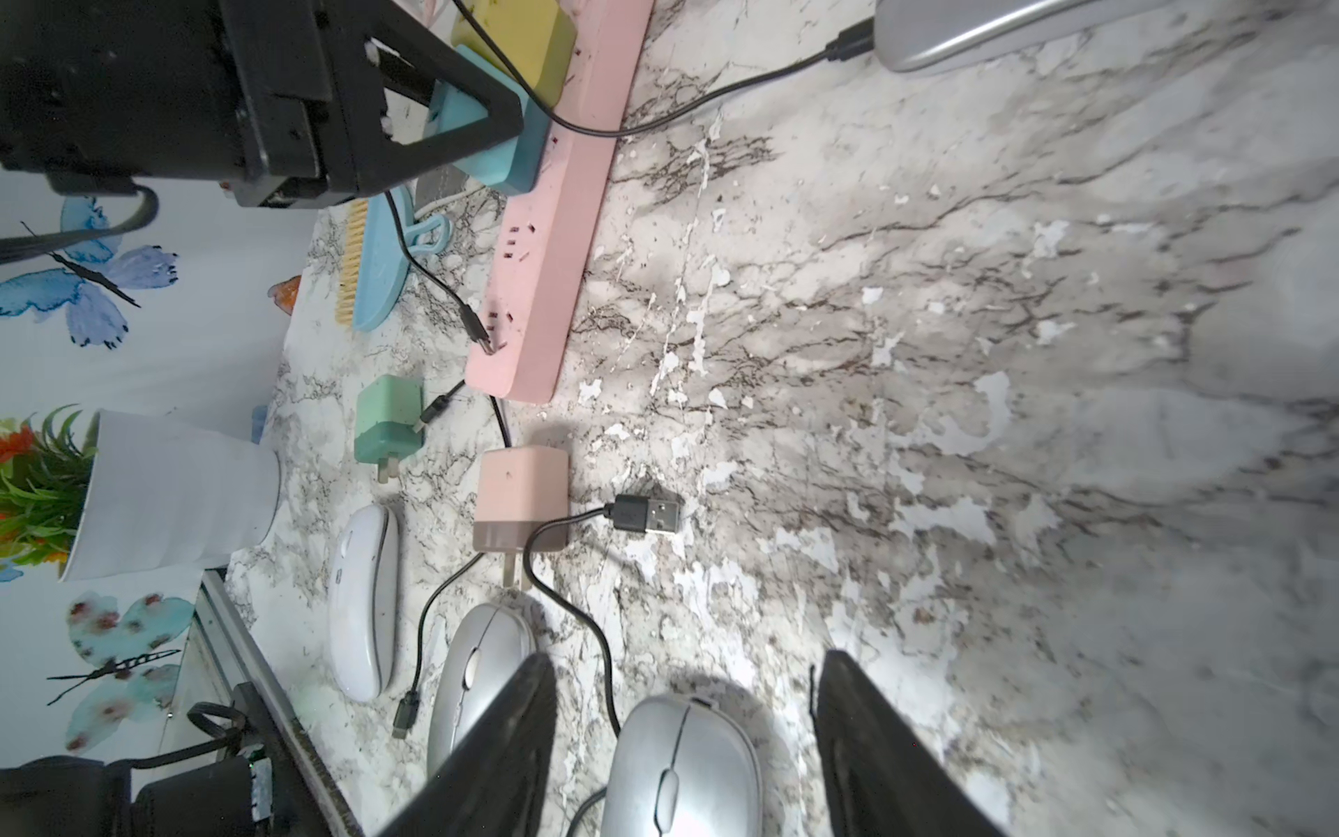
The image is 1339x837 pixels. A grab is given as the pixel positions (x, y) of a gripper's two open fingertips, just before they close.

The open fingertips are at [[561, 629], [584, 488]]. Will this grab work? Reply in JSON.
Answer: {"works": true}

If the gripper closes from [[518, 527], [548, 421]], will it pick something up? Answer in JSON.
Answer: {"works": false, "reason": "finger_hits_object"}

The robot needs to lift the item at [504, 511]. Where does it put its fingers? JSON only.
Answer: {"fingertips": [[559, 429], [573, 632]]}

